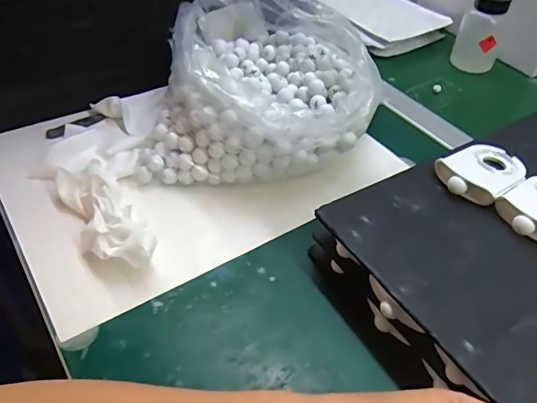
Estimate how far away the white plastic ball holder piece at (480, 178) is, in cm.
41.6
